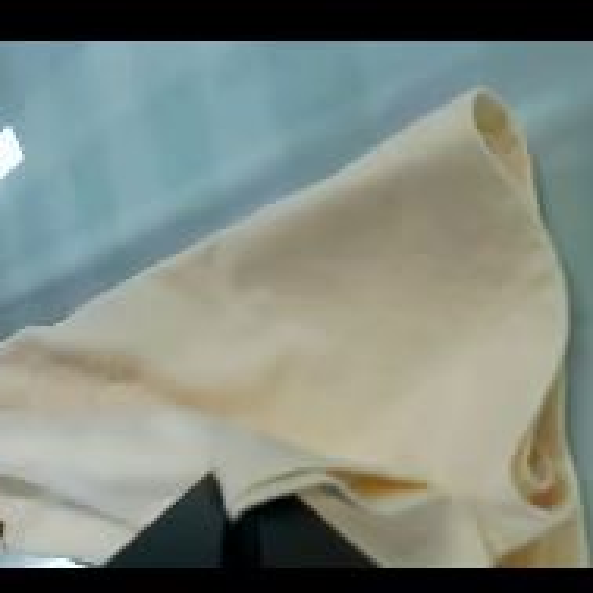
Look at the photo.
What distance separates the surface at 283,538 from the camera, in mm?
142 mm.
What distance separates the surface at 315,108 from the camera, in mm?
251 mm.
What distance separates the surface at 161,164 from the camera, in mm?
320 mm.
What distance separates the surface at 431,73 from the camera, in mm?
215 mm.
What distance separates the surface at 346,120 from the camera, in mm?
242 mm.
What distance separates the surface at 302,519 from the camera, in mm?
151 mm.
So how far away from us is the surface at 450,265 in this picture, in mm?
222 mm.
